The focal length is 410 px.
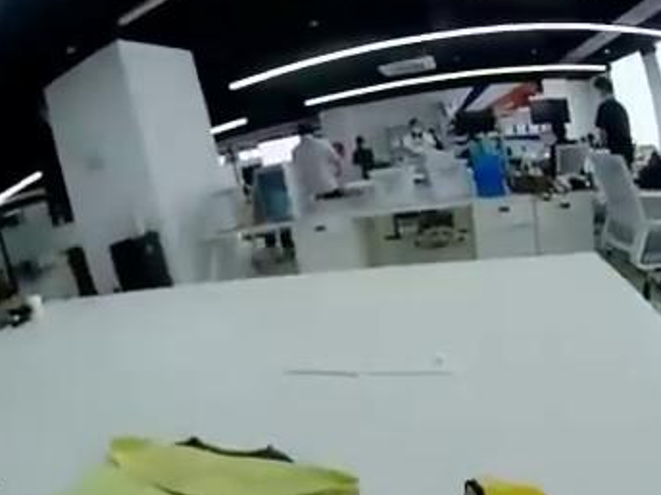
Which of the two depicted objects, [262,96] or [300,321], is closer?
[300,321]

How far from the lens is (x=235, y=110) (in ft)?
19.35

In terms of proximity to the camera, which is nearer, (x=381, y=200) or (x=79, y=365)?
(x=79, y=365)

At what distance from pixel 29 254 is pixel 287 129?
4397mm

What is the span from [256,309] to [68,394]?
524mm

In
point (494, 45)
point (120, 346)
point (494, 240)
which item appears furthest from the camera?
point (494, 45)

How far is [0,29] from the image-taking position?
6.720 feet

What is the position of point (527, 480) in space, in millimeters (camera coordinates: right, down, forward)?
(227, 228, 346)

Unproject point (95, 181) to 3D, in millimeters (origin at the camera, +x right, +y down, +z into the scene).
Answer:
(-1931, -625, 2995)

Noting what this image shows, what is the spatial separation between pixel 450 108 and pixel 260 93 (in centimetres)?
300.8

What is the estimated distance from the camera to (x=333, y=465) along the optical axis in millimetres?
430

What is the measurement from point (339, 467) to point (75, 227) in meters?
3.62

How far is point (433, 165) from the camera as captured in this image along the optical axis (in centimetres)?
251.4

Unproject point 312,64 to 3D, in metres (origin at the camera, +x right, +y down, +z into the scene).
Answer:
(-0.120, -2.432, 5.029)

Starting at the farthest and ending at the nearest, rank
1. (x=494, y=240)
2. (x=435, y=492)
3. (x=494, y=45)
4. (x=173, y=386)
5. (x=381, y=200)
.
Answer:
1. (x=494, y=45)
2. (x=381, y=200)
3. (x=494, y=240)
4. (x=173, y=386)
5. (x=435, y=492)

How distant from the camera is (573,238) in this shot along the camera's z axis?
2179 millimetres

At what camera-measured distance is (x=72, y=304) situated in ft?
5.07

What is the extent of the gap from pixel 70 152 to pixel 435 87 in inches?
213.26

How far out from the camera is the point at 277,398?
0.60 metres

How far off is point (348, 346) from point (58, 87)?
11.759ft

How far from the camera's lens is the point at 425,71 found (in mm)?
6063

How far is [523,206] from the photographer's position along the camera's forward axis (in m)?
2.25

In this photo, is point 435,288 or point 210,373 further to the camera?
point 435,288
